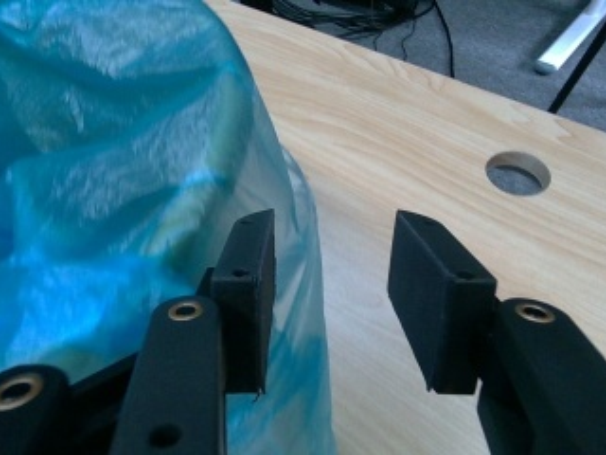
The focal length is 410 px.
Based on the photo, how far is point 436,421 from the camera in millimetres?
243

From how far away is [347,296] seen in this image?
11.58 inches

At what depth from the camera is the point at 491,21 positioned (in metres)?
1.534

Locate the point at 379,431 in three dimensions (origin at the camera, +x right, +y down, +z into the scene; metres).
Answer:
(0.045, 0.120, 0.243)

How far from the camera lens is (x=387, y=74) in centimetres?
43.5

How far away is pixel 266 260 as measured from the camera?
0.271 ft

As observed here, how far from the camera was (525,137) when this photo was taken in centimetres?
36.7

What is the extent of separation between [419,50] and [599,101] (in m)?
0.582

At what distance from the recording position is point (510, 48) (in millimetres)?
1429

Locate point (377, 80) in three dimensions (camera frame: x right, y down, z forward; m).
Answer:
(0.078, -0.153, 0.431)

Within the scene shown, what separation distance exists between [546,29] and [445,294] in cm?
178.5

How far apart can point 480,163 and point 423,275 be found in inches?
11.96

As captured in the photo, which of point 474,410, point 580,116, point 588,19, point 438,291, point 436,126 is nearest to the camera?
point 438,291

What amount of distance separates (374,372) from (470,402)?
2.30 inches

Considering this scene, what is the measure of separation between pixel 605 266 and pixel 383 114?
0.720 ft

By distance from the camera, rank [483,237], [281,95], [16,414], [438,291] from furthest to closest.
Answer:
[281,95]
[483,237]
[438,291]
[16,414]

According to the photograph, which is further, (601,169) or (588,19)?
(588,19)

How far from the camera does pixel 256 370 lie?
0.246 feet

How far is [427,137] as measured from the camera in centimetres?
37.8

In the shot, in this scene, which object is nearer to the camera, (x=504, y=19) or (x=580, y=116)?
(x=580, y=116)

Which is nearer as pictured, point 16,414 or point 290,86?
point 16,414

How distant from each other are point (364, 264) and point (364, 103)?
0.184 metres

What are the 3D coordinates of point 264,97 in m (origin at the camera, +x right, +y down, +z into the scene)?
(-0.041, -0.136, 0.431)
